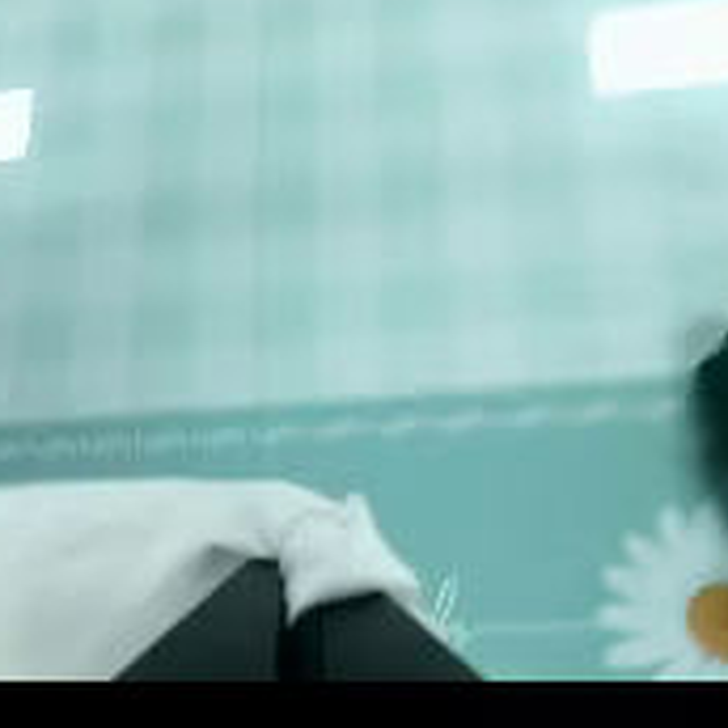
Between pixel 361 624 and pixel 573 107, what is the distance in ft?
1.716

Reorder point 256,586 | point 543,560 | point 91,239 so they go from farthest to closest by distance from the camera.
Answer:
1. point 91,239
2. point 543,560
3. point 256,586

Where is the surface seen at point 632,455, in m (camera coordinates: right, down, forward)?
(0.141, 0.048, 0.524)

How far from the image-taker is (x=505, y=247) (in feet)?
1.930

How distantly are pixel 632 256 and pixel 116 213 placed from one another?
32.9 centimetres

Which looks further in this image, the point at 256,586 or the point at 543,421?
the point at 543,421

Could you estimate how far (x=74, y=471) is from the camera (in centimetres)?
57.5

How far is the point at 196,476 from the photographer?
1.851 ft

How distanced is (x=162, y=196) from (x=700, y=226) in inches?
13.12

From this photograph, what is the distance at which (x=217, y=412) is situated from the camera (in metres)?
0.578

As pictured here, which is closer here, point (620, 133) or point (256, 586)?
point (256, 586)

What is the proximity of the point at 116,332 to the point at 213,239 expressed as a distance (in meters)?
0.087

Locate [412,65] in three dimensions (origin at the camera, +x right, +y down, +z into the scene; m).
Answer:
(0.032, -0.197, 0.648)

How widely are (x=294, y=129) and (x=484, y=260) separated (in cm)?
16.1

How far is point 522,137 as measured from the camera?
614 mm

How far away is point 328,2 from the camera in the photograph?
0.679m

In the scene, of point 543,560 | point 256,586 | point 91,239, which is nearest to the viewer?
point 256,586

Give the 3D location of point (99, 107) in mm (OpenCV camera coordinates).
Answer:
(-186, -181, 675)

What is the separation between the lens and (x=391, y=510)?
1.757ft

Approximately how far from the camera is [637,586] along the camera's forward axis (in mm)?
496

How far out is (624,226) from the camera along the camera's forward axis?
1.907 ft

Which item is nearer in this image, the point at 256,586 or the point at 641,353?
the point at 256,586

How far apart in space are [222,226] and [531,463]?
0.250m
